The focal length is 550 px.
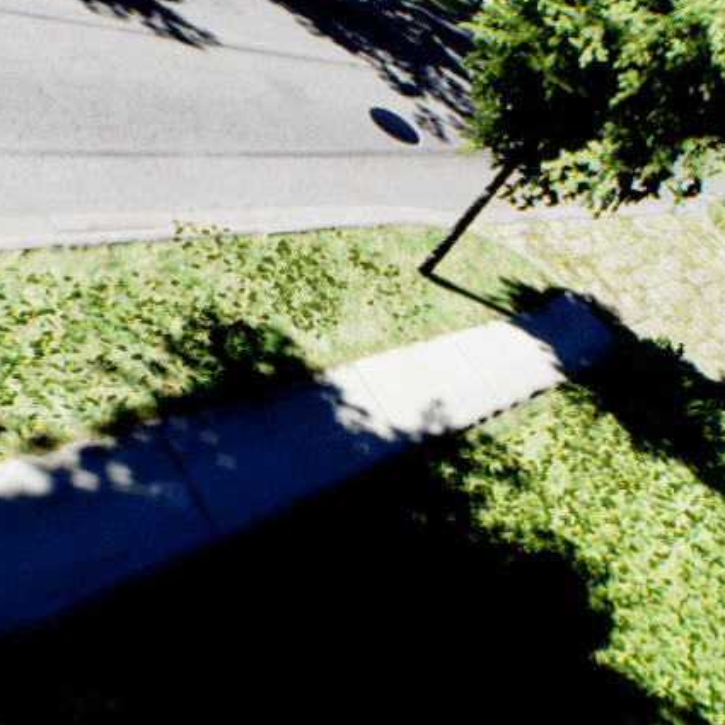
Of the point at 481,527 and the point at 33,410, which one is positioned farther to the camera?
the point at 481,527

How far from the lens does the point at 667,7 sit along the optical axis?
4918mm

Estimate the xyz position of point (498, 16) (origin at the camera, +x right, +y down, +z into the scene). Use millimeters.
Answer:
(1214, -3144, 5132)

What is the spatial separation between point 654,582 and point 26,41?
31.2ft

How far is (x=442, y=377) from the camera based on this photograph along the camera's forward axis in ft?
21.2

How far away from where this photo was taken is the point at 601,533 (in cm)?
604

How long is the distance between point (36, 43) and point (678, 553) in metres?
9.75

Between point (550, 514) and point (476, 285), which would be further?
point (476, 285)

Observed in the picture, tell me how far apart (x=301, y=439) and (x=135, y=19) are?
7.32 metres

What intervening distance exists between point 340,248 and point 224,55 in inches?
176

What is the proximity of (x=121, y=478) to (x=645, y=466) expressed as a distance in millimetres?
6362

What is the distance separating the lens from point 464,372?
6.74 meters

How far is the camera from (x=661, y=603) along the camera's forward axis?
18.6 feet

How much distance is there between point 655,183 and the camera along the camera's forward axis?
5274 millimetres

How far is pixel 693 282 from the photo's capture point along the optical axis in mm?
13425

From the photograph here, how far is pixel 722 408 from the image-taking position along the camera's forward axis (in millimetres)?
8313

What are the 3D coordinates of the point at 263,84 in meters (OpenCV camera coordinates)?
(-1.65, -4.54, 8.89)

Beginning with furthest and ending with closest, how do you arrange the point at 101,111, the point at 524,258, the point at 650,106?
the point at 524,258
the point at 101,111
the point at 650,106

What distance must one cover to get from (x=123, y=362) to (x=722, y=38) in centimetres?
532

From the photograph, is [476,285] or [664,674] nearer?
[664,674]

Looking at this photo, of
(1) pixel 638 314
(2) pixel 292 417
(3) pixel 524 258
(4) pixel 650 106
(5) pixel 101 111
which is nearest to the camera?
(2) pixel 292 417

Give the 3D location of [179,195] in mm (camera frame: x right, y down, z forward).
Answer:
(-2148, -1943, 6231)

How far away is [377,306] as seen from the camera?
666 cm
